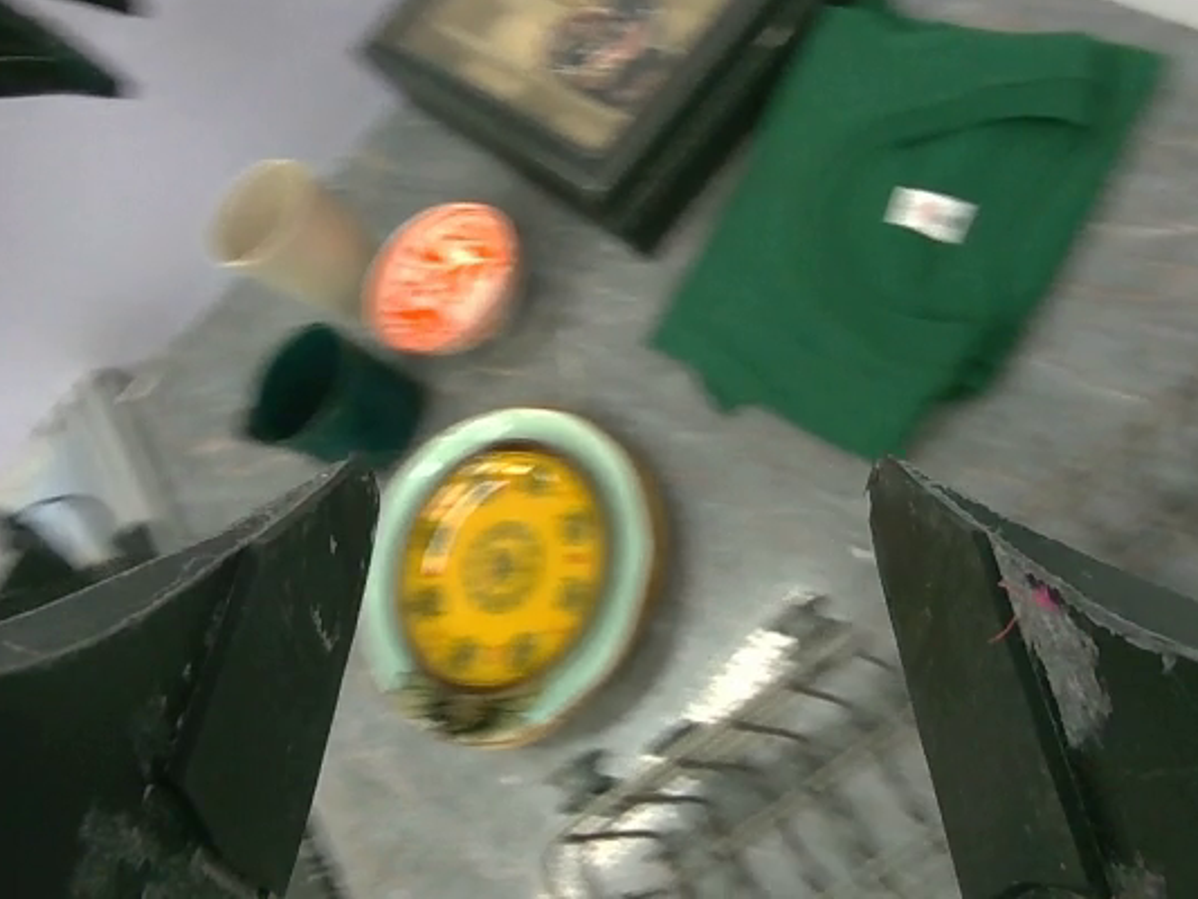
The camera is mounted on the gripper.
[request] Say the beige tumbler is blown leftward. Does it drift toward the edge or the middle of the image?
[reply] The edge.
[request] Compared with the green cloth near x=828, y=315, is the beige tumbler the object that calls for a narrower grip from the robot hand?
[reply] Yes.
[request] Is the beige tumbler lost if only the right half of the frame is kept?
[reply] Yes.
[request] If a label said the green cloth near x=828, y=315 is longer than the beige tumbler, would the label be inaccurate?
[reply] No.
